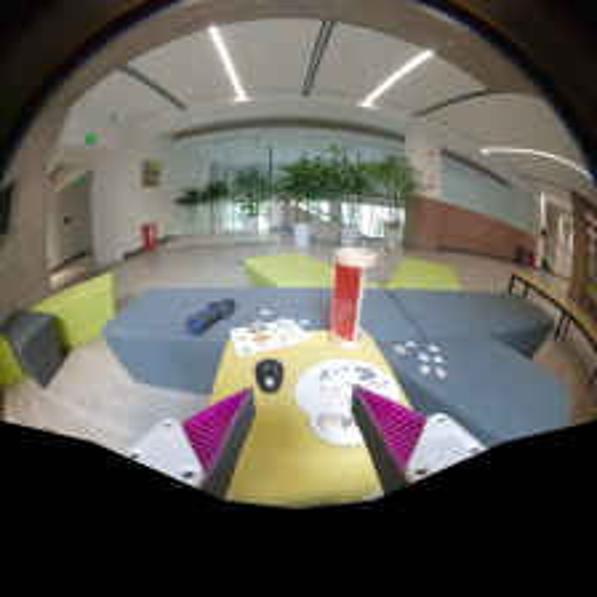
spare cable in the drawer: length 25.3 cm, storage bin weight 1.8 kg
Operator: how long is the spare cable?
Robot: 25.3 cm
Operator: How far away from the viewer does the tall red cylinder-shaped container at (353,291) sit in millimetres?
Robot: About 558 millimeters.
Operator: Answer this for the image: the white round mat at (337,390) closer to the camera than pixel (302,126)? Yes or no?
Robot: Yes.
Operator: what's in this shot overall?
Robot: A gripper faces a yellow surface with a few small items on it, in a lobby with grey and green seating and potted plants behind.
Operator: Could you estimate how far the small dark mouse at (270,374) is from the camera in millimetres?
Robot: About 472 millimeters.
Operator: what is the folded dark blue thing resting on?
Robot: the grey bench
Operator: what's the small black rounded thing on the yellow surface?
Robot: It's a computer mouse.
